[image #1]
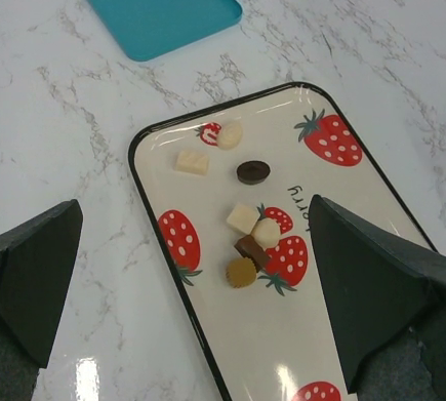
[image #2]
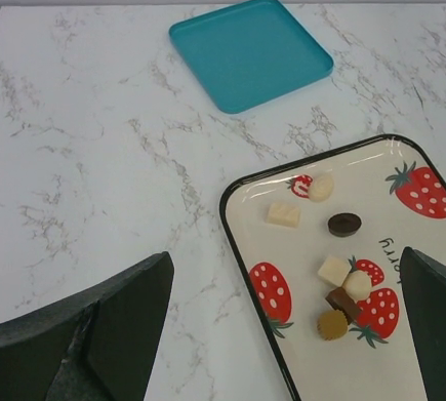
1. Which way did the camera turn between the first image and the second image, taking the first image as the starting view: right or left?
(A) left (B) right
A
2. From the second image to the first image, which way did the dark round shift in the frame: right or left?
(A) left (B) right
A
